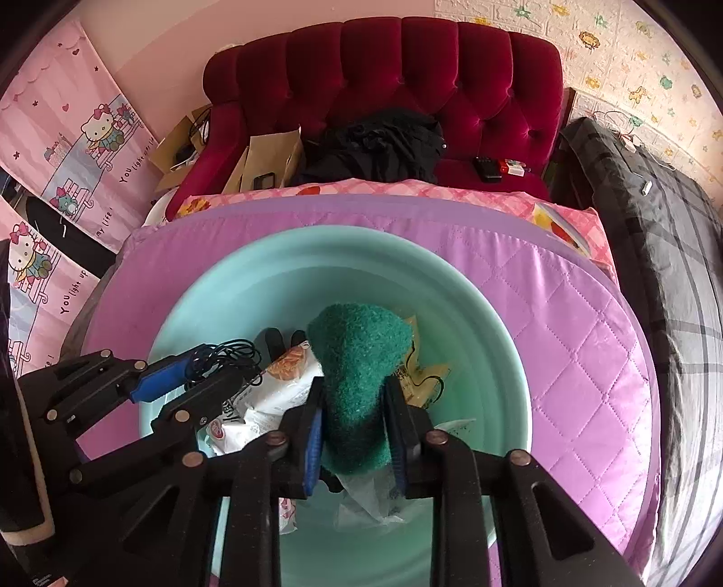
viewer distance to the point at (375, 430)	0.104 m
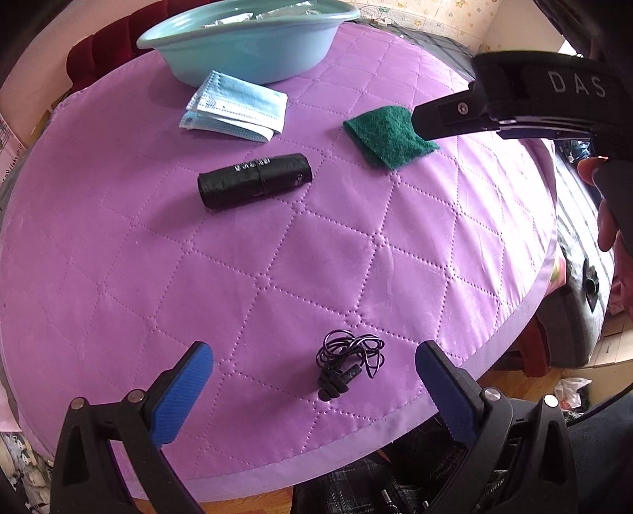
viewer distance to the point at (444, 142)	0.197 m
